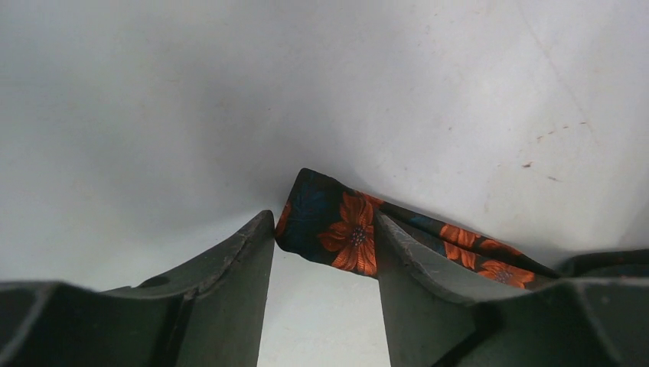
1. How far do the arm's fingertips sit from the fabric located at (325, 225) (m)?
0.011
